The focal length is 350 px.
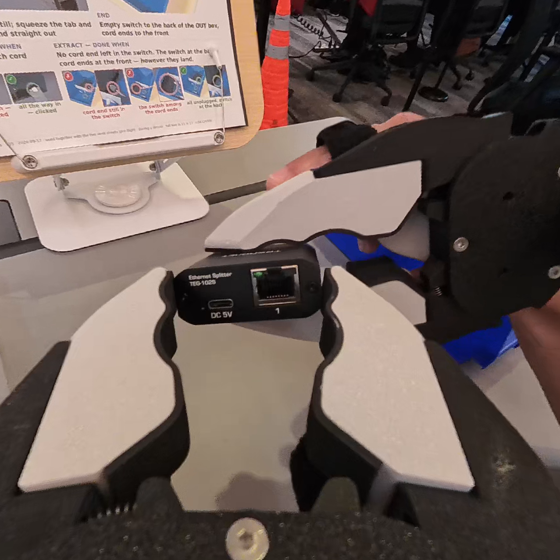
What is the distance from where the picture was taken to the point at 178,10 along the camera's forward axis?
0.365m

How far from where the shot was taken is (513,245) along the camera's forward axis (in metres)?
0.151

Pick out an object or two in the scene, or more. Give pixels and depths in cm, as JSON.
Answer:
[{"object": "grey table", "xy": [50, 285], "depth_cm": 37.8}, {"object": "small black ethernet switch", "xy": [244, 292], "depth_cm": 12.3}, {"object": "blue bin", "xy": [478, 349], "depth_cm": 38.2}, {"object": "wooden board", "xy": [240, 33], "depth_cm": 40.7}]

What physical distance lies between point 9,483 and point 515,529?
8.1cm

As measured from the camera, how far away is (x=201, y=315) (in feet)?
0.415

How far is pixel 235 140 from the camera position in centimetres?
43.4

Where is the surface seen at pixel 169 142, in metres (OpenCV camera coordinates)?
(-0.119, -0.142, 0.369)

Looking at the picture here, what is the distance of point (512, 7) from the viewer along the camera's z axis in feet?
11.894

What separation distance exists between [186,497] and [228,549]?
269 millimetres

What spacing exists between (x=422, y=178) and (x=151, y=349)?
119 mm

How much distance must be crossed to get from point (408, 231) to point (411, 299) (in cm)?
3.1

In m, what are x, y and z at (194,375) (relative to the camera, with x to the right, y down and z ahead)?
(-0.087, 0.096, 0.340)

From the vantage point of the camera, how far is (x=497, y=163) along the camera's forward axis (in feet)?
0.456

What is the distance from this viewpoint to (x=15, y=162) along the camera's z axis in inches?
12.20

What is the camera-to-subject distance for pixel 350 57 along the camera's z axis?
3.206m
